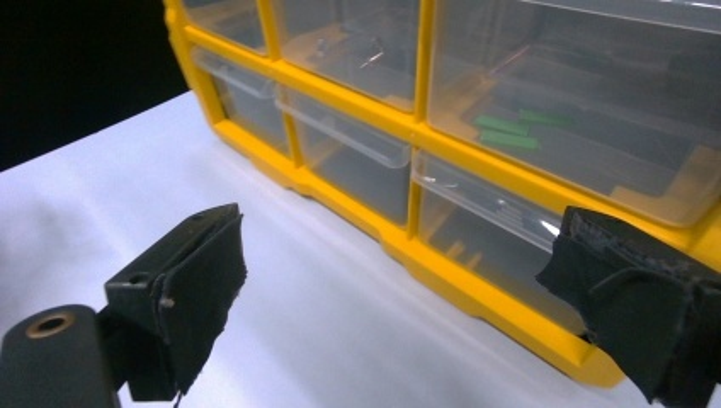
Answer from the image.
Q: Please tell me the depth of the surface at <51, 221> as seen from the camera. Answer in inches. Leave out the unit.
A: 12.8
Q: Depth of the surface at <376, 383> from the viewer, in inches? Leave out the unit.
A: 8.5
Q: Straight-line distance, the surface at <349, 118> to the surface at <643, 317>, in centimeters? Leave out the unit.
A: 18.1
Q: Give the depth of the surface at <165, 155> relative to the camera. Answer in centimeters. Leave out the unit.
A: 38.2
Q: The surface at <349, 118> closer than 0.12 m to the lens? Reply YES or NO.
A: NO
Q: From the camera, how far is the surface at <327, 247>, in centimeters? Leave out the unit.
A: 28.8
